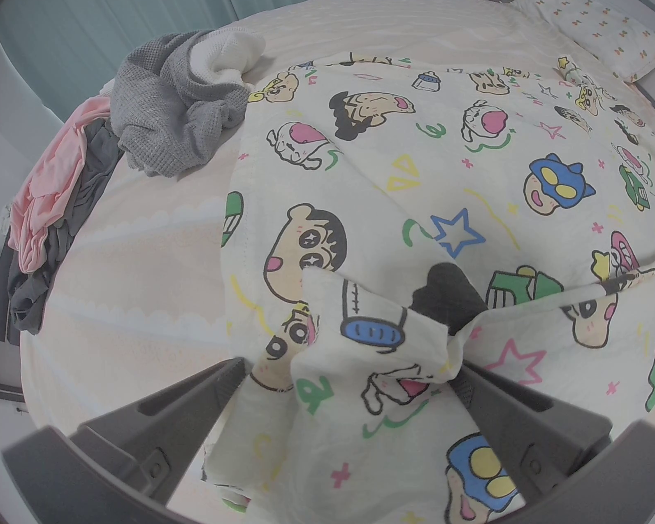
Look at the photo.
[request] please estimate depth for pixel column 328, row 241
[inches]
[reply] about 3.9 inches
[request] What's the range from the camera to pixel column 251, row 295, in inches?
[reply] about 3.9 inches
[request] How far off is pixel column 210, row 214 from whoever took this picture, in inches?
[reply] about 5.2 inches
[request] Distance of pixel column 279, row 363 from the lens, in inches?
[reply] about 3.3 inches
